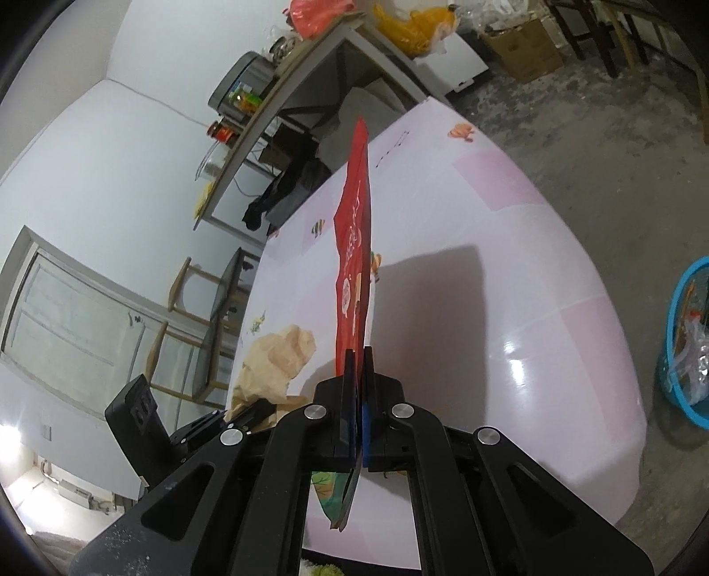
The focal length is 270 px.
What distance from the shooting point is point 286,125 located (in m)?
1.78

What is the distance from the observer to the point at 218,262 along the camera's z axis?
1.73 meters

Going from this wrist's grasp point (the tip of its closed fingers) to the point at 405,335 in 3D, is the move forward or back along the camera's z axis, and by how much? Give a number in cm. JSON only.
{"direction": "forward", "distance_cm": 8.6}

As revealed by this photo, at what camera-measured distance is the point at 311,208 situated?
0.55m

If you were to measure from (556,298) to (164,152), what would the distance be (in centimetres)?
231.8

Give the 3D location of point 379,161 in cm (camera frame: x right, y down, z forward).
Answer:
(2.9, -20.6, 39.8)

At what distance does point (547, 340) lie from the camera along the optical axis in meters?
0.14

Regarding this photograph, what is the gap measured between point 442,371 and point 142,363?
78.09 inches

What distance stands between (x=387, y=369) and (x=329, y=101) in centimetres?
190.0

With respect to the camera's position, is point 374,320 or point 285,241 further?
point 285,241

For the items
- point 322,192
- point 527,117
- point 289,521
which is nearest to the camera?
point 289,521

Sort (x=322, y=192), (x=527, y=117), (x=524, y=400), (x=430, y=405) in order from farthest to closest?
(x=527, y=117) → (x=322, y=192) → (x=430, y=405) → (x=524, y=400)

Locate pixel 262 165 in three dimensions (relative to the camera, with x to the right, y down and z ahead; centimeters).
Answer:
(-75.4, -95.1, 181.8)

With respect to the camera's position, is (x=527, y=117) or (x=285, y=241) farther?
(x=527, y=117)

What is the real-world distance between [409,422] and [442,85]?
1.66 m

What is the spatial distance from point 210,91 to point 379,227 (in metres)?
2.19

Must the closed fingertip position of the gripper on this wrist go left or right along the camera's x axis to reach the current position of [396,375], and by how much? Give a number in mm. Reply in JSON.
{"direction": "right", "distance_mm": 26}

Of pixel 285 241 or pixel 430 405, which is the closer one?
pixel 430 405

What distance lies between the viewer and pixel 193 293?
158.3 centimetres

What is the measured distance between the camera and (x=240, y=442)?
0.06 m

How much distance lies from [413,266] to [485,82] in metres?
1.52

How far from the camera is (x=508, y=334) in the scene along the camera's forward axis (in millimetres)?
150

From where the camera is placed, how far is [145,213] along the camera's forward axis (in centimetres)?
139.0

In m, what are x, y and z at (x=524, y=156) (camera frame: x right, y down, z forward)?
(0.558, -0.464, 0.731)

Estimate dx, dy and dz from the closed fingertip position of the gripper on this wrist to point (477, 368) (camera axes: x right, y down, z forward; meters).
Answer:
(0.071, 0.012, 0.027)

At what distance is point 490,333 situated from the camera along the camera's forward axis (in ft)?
0.52

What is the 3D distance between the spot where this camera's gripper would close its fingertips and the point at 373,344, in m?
0.11
